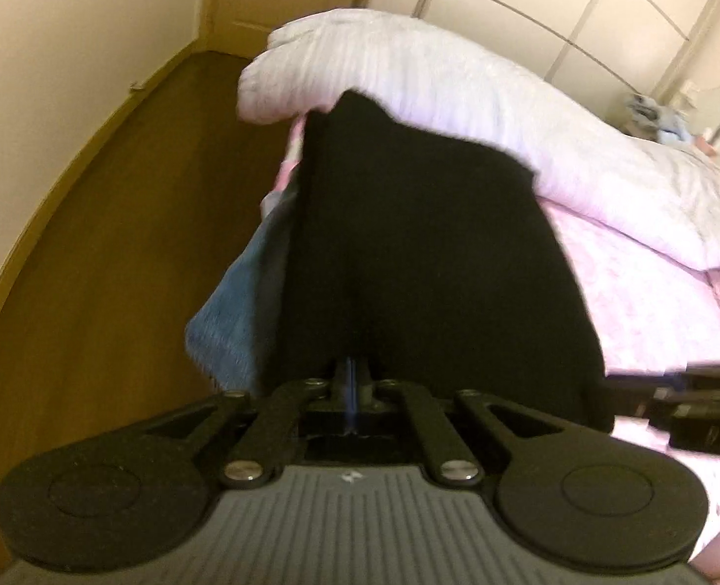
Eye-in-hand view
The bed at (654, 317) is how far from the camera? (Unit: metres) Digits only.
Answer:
0.677
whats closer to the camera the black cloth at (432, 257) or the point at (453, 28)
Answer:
black cloth at (432, 257)
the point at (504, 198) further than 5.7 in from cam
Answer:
yes
